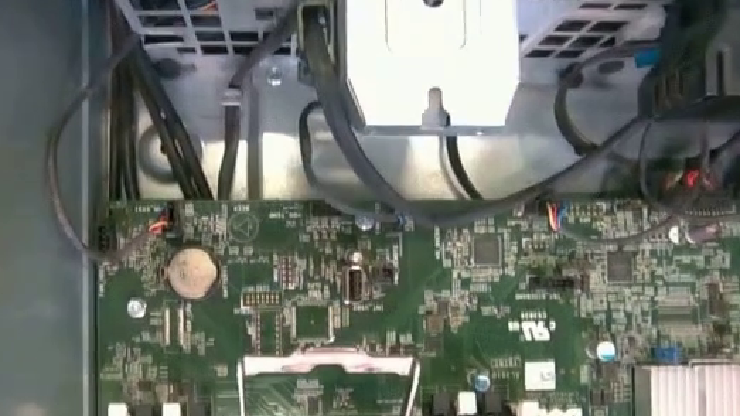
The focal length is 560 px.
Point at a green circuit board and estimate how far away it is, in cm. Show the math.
Location: (278, 296)
Edge pixels: (98, 384), (633, 384)
Apparent size = 633 − 98 = 535 px
Actual size ≈ 22.6 cm
Depth = focal length × actual size ÷ apparent size = 560 × 22.6 ÷ 535 = 23.7 cm
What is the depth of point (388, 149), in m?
0.251
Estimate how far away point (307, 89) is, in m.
0.250
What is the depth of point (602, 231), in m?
0.240
